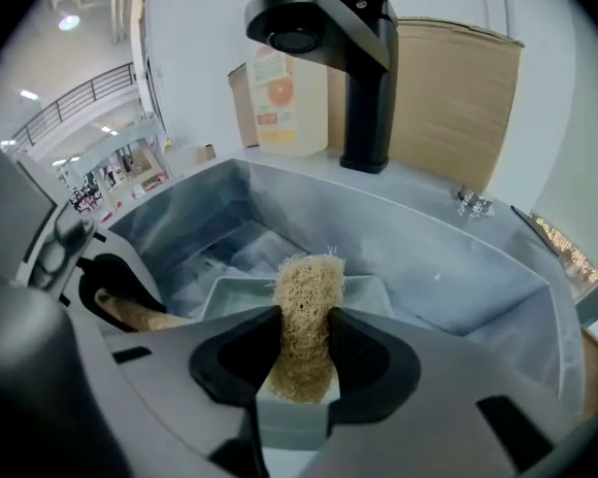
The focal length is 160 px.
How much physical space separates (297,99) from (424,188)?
16.8cm

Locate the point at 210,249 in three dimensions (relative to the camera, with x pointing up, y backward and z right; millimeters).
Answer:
(-21, -274, -166)

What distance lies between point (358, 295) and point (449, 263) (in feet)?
0.365

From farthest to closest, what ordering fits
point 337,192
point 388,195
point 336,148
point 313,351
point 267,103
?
point 336,148, point 267,103, point 337,192, point 388,195, point 313,351

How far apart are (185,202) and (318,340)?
0.263m

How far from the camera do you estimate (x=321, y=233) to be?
19.6 centimetres

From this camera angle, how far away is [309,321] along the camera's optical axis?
0.093 m

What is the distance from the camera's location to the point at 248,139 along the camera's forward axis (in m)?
0.423

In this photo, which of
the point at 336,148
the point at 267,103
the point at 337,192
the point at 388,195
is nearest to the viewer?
the point at 388,195

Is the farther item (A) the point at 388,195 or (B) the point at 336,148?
(B) the point at 336,148

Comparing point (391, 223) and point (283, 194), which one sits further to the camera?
point (283, 194)

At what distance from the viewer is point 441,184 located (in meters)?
0.126

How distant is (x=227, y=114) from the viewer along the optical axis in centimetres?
44.1

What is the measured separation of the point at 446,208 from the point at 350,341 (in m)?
0.127

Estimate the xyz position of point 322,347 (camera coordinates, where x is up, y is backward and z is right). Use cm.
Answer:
(-7.2, -9.0, 1.4)

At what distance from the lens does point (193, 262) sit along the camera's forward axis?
0.829 ft

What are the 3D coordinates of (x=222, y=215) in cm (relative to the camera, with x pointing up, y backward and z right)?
(4.3, -27.8, -14.6)

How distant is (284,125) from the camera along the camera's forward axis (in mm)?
171

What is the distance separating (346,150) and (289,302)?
0.157 meters

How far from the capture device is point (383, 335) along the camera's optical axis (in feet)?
0.182

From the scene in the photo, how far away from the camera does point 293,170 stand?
166 millimetres

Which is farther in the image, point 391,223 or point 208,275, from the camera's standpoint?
point 208,275

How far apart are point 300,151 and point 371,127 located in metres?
0.098
